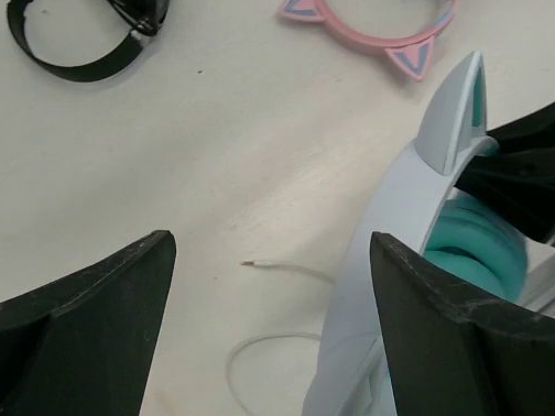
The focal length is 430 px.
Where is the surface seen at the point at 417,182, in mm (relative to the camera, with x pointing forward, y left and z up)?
(181, -59, 11)

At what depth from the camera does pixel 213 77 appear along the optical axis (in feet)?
1.545

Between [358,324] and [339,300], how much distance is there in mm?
12

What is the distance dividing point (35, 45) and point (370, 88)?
0.372m

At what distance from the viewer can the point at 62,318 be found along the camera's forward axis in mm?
80

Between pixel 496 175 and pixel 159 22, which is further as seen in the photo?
pixel 159 22

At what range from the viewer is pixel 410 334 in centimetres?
10.5

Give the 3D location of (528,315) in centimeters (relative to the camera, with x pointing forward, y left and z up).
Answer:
(7.7, -4.5, -1.9)

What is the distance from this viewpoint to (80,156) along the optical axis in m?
0.454

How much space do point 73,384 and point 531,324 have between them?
0.275ft

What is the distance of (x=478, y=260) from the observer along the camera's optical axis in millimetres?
268

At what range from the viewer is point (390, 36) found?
0.482m

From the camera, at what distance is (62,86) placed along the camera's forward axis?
0.465 meters

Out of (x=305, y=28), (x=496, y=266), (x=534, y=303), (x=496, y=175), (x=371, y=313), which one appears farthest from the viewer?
(x=305, y=28)

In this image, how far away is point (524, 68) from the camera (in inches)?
18.94

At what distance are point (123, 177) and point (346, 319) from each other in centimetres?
34.4

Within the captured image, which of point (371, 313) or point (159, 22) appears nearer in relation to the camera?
point (371, 313)
